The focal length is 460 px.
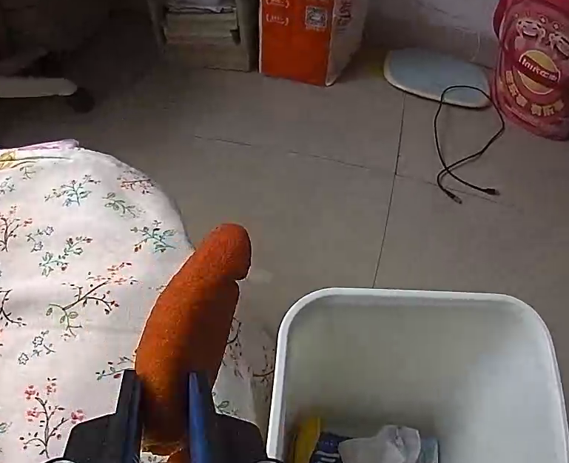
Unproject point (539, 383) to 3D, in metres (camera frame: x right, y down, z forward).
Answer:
(0.209, 0.109, 0.307)

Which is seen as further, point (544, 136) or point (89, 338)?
point (544, 136)

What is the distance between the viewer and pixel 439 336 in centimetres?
36.3

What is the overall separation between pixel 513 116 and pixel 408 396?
817 mm

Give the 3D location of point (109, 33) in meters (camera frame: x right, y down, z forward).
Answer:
(-0.533, -0.661, 1.312)

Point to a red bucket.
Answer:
(552,62)

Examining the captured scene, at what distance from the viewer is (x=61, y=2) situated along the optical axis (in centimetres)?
112.9

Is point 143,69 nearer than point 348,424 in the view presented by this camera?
No

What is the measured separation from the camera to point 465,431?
41.5 centimetres

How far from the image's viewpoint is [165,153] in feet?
2.882

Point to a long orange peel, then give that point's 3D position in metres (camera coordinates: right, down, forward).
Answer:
[189, 307], at (-0.025, 0.020, 0.119)

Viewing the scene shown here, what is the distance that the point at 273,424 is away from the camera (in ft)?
0.896

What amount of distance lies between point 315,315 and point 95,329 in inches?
6.58

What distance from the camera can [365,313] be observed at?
346 mm

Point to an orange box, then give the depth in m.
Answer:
(308, 10), 0.917 m

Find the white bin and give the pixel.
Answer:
(530,381)

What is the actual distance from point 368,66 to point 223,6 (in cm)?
38.4

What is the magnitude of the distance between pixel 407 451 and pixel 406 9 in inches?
42.88

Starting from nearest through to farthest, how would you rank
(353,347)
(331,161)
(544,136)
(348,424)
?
1. (353,347)
2. (348,424)
3. (331,161)
4. (544,136)

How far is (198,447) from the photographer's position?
0.273ft

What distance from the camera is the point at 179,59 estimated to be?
110.8 centimetres

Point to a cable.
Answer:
(464, 144)
